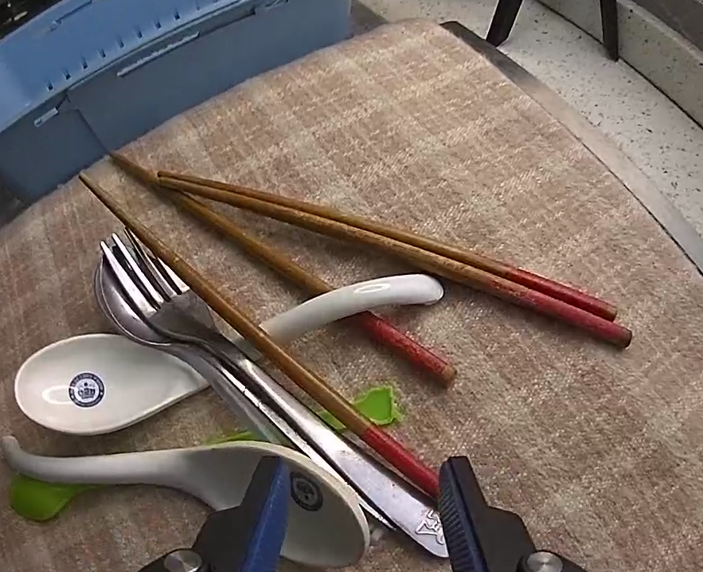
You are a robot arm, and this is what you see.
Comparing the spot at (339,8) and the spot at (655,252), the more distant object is the spot at (339,8).
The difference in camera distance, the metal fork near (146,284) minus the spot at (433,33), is -8.6 cm.
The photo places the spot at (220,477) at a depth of 15.2 cm.
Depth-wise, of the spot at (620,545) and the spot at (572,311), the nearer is the spot at (620,545).
